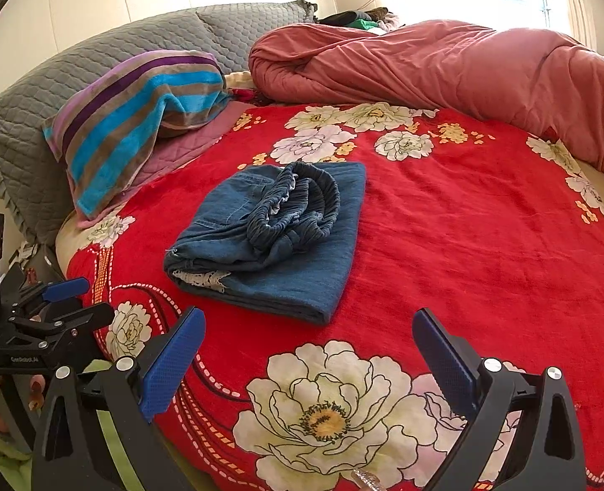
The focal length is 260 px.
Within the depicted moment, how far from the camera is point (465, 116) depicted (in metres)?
0.427

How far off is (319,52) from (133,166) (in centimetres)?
63.7

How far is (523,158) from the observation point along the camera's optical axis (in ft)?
0.980

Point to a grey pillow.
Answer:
(60, 85)

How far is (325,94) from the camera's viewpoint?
0.642m

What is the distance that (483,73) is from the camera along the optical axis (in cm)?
35.5

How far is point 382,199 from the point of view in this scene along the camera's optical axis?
30.6 cm

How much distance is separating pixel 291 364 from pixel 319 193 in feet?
0.564

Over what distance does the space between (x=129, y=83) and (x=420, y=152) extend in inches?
28.58

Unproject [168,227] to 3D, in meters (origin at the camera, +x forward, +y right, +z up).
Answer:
(0.368, -0.212, 0.027)

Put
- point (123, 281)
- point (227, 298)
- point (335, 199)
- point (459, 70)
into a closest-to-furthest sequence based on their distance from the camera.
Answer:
point (227, 298), point (335, 199), point (123, 281), point (459, 70)

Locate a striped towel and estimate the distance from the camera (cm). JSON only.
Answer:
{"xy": [140, 118], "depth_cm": 49.1}

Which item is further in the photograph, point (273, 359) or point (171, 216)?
point (171, 216)

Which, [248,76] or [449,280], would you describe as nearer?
[449,280]

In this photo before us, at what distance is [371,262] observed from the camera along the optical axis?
0.235 meters

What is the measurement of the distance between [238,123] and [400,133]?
470 mm

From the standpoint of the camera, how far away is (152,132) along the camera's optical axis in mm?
508

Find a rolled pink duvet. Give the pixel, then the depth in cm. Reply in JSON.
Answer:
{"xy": [458, 68], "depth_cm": 38.9}

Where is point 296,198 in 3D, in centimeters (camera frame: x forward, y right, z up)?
(25.2, -0.5, 4.6)

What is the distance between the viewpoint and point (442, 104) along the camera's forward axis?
0.454 meters
